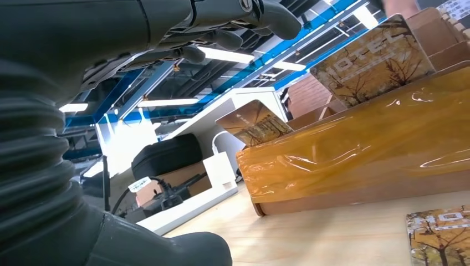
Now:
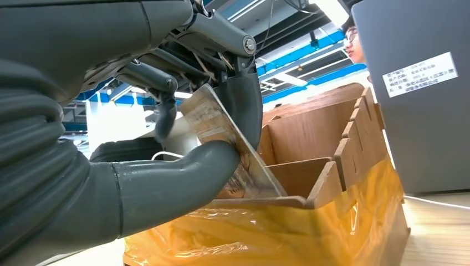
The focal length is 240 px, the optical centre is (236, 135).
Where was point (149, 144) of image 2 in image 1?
[188, 141]
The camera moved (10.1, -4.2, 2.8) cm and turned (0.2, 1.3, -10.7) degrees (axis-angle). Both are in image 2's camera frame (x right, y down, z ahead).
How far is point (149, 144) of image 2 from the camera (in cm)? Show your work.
Match in image 1: (188, 141)
Lens distortion: small
Without the rotation = (188, 141) rotated by (-0.2, -1.3, 10.7) degrees = (182, 132)
Parallax in x = 182 - 149 = 33 px
Pixels from centre = 182 - 236 = -54 px
Depth = (focal length * move right - pixels from centre * move ahead) / parallax = (240 * 10.1 - (-54) * 2.8) / 33 = (2424 - (-151.2)) / 33 = 2575.2 / 33 = 78.0 cm
